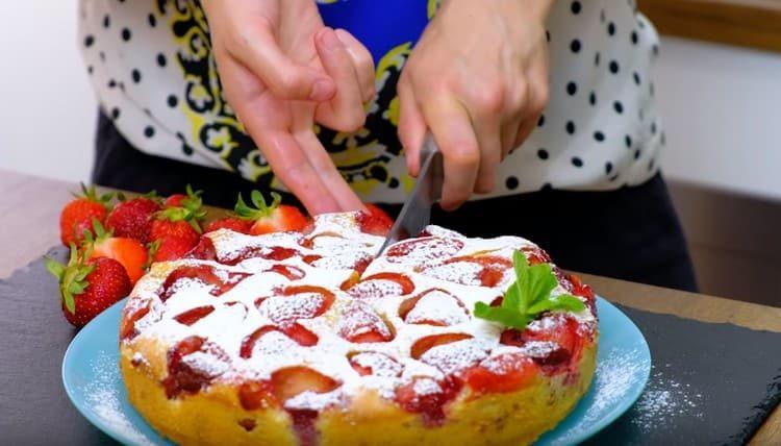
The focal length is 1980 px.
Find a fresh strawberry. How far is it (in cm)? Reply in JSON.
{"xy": [89, 286], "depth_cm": 111.1}
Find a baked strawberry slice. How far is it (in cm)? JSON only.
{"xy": [472, 270], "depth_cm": 103.5}
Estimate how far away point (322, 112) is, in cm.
120.5
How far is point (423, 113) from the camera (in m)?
1.159
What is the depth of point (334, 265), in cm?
104.7
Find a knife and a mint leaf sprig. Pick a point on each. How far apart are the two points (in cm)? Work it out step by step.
Knife: at (419, 196), depth ≈ 112.0 cm
Mint leaf sprig: at (528, 296), depth ≈ 98.5 cm
Gap in the image plane ≈ 7.4 cm
Depth gap = 112.0 - 98.5 = 13.5 cm
Straight-line distance = √(gap in the image plane² + depth gap²) = √(7.4² + 13.5²) = 15.4 cm
